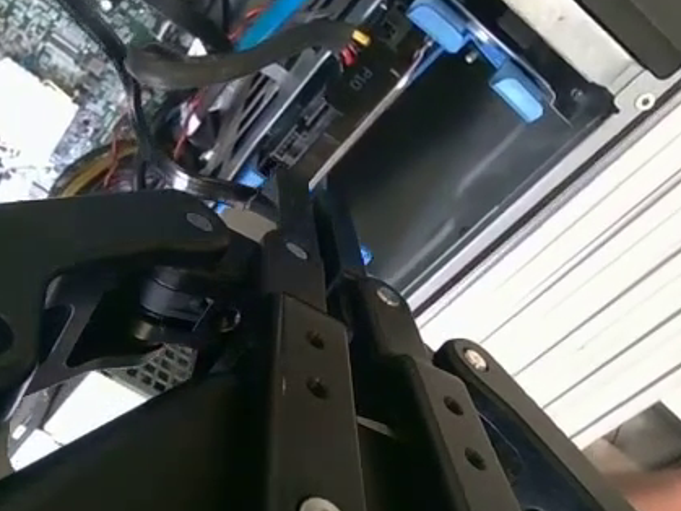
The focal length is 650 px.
(1) Less than 90mm between the lens and the surface at 621,127? Return a boolean.
Solution: false
(2) Less than 200mm between the lens and the surface at 223,290? Return a boolean.
Solution: true
(3) Less than 200mm between the lens and the surface at 348,313? Return a boolean.
Solution: true
(4) Less than 100mm between the lens and the surface at 59,41? Return a boolean.
Solution: false
(5) Less than 200mm between the lens and the surface at 33,41? Return a boolean.
Solution: false
(6) Less than 520mm between the lens and the surface at 649,303? Return a boolean.
Solution: true
(7) Determine the distance from the surface at 649,303 to the surface at 621,127. No need to be exact. Tell me briefly.
Solution: Taking depth into account, the surface at 649,303 and the surface at 621,127 are 271mm apart.
(8) How far would I have to move to get from the surface at 148,134 to the surface at 348,313 in a straight line? No need to be exact. Tell me briefly.
Solution: The distance separating the surface at 148,134 and the surface at 348,313 is roughly 192mm.
